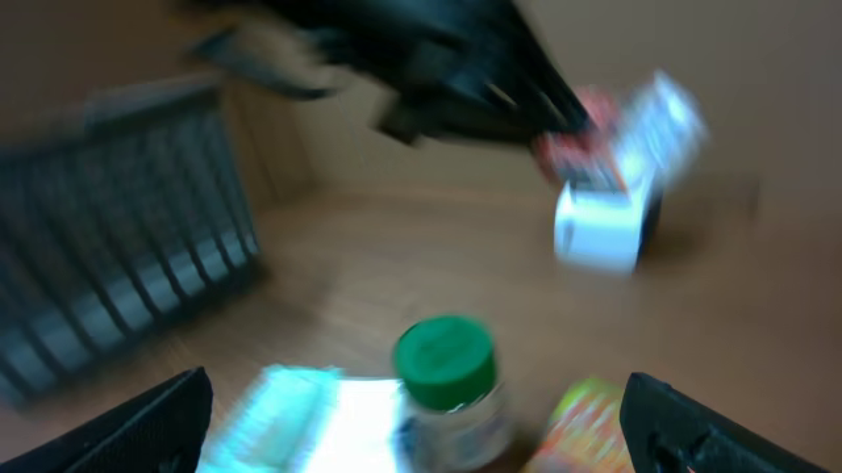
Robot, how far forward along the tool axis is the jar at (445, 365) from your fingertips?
About 127 millimetres.
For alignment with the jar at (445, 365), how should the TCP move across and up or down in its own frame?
Right by 16 millimetres, down by 105 millimetres.
